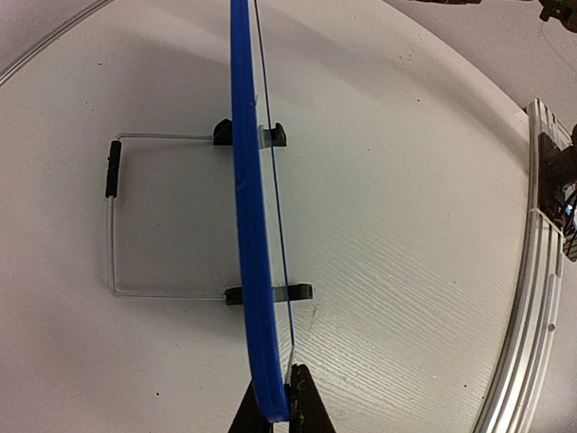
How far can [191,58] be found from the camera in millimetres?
347

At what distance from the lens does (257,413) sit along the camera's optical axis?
0.213ft

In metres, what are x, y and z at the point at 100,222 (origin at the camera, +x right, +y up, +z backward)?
(-0.169, -0.006, -0.257)

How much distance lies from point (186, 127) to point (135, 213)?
0.10 metres

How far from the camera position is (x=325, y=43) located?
0.42 metres

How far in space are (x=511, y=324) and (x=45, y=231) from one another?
533 millimetres

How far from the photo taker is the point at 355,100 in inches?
15.19

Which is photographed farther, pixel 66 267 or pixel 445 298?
pixel 445 298

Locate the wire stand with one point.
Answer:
[113,171]

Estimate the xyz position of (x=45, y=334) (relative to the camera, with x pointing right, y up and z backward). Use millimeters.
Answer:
(-208, -103, -210)

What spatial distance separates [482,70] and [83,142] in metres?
0.69

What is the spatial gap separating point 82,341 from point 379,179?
337 mm

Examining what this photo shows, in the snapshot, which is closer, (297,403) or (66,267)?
(297,403)

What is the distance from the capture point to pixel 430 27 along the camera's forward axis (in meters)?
0.52

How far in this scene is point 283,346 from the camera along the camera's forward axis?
0.26m

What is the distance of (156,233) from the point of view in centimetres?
26.9

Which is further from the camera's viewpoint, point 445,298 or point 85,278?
point 445,298

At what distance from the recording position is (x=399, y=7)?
1.705ft
